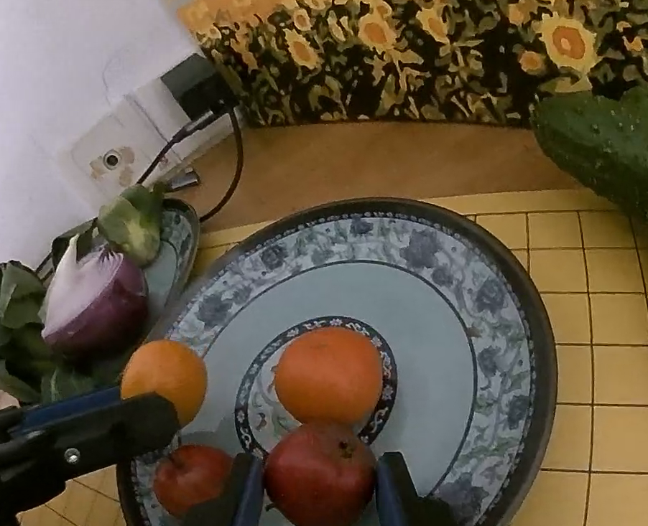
1. Point (435, 102) and the yellow grid mat at (608, 517): distance (millimetres)?
235
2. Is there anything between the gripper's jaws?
Yes, a round red fruit
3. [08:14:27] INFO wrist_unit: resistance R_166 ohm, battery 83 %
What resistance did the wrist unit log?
R_166 ohm
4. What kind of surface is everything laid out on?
A yellow surface with dark grid lines
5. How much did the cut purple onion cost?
Can't tell from the photo
6. What's the depth to the red apple-like fruit at (321, 477) (millimetres)?
105
